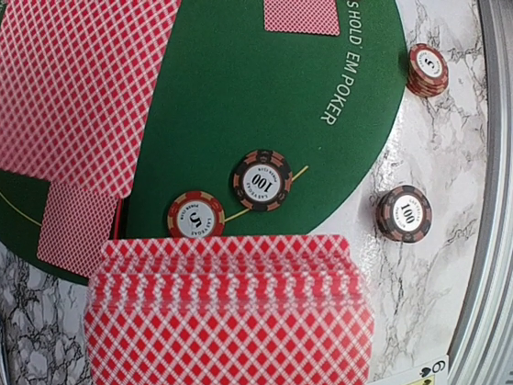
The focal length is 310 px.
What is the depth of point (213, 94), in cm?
22.2
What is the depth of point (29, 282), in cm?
23.6
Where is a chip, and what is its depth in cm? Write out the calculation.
Position in the image: (262, 176)
Edge pixels: (232, 180), (292, 180)
Size in pixels = 292 - 232 = 60 px
Real size ≈ 4.2 cm
Distance from the camera = focal length · real size / size in pixels = 310 · 4.2 / 60 = 21.7 cm
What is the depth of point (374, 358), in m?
0.22
